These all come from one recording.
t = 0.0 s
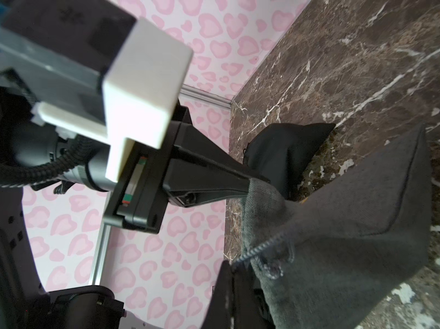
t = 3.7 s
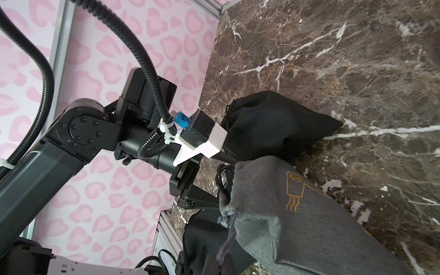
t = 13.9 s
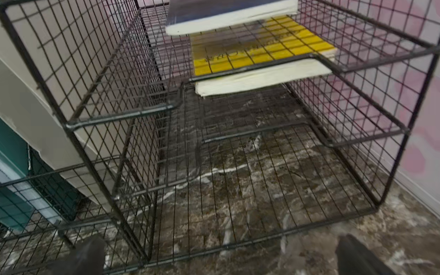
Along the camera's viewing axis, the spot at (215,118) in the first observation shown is 33.8 in out.
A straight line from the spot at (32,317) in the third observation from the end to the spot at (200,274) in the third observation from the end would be 21.9 in long.
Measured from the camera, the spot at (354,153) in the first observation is 10.7 in away.
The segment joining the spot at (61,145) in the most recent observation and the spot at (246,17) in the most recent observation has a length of 8.3 in.
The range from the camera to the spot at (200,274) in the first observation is 27.7 in.
